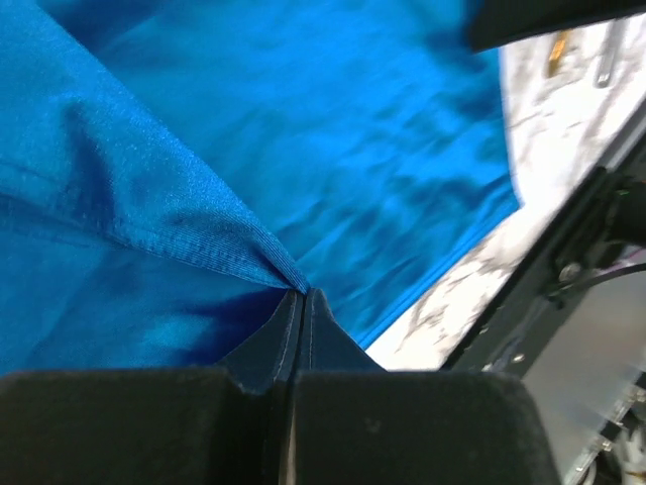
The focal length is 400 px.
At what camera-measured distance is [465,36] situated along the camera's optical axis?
0.701 feet

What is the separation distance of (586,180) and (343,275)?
280 mm

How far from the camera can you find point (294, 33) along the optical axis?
0.167m

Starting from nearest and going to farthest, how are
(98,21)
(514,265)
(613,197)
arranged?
(98,21), (514,265), (613,197)

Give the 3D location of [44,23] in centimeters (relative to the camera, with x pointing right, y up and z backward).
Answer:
(-8.5, 6.7, -11.8)

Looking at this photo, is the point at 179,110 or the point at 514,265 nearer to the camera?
the point at 179,110

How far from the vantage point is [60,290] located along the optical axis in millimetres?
149

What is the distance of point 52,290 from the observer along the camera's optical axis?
14.7 centimetres

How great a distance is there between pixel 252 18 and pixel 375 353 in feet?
0.705

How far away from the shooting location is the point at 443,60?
0.216 m

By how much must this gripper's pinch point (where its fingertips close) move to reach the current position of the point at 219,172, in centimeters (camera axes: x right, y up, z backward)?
(-3.9, 5.1, -2.1)

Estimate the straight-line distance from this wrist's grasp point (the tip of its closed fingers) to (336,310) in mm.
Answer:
92

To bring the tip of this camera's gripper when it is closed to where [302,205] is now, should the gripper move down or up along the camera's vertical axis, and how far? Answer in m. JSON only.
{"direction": "up", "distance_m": 0.040}

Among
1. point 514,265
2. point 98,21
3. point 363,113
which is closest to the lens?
point 98,21

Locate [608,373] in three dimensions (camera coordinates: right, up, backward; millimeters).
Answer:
(434, -194, -600)

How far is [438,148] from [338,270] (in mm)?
97

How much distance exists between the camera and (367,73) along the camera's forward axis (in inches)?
7.67

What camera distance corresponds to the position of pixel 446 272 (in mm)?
292

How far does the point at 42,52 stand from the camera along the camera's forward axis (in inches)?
4.74

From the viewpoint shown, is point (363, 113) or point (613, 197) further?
point (613, 197)

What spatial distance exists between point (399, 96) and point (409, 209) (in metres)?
0.068

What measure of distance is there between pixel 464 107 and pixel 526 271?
19.0cm

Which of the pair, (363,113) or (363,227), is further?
(363,227)

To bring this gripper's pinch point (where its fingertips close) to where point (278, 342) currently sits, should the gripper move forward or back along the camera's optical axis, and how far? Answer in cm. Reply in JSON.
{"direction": "back", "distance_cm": 5.9}

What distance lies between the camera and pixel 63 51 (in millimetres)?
123

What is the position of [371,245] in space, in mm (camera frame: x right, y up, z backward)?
(28, 1, -238)

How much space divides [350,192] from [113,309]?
5.01 inches
